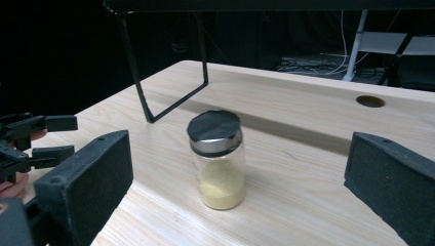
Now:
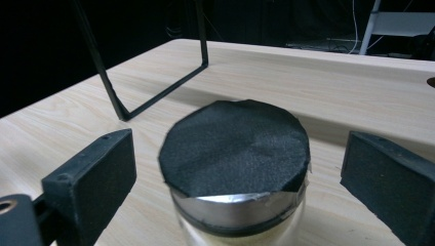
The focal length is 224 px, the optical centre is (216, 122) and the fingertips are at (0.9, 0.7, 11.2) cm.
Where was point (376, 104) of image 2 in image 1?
[317, 113]
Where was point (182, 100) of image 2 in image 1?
[189, 110]
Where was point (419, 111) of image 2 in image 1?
[342, 118]
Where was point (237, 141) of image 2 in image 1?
[215, 124]
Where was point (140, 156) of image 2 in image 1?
[163, 144]
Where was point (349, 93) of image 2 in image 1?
[303, 106]
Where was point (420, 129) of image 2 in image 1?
[338, 129]
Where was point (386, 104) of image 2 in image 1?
[324, 113]
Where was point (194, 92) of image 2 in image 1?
[198, 104]
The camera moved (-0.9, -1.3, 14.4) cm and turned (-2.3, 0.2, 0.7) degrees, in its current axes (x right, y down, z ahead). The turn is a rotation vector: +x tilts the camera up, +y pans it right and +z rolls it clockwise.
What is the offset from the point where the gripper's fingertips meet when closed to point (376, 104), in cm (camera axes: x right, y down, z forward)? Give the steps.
Same point in image 1: (317, 113)
Lens distortion: small
Without the rotation = (317, 113) rotated by (2.3, -0.2, -0.7) degrees = (316, 103)
Parallax in x = 316 − 376 = -60 px
Pixels from centre = 316 − 216 = 100 px
Depth = (focal length × move right − pixels from centre × move ahead) ÷ parallax = (224 × (-0.9) − 100 × 14.4) ÷ (-60) = (-201.6 − 1440) ÷ (-60) = -1641.6 ÷ (-60) = 27.4 cm
Right of the camera = (x − centre x) × depth ÷ focal length = (376 − 216) × 27.4 ÷ 224 = 19.6 cm
Down from the camera = (y − centre y) × depth ÷ focal length = (104 − 122) × 27.4 ÷ 224 = -2.2 cm
From the fingertips = (right, down, depth) − fingertips = (19.6, -2.2, 27.4) − (0.9, 0.7, 11.2) = (18.7, -2.9, 16.2) cm
Is that point where the fingertips would close? no
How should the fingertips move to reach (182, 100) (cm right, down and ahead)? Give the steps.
Same point in image 1: (189, 110)
Lens distortion: small
Without the rotation = (189, 110) rotated by (2.3, -0.2, -0.7) degrees = (188, 101)
Parallax in x = 188 − 182 = 6 px, too small to triangulate
Estimated depth ≈ 32.4 cm
Right of the camera ≈ -5.1 cm
Down from the camera ≈ -3.2 cm
From the fingertips = (right, down, depth) − fingertips = (-5.1, -3.2, 32.4) − (0.9, 0.7, 11.2) = (-6.0, -3.9, 21.2) cm
Is that point where the fingertips would close? no
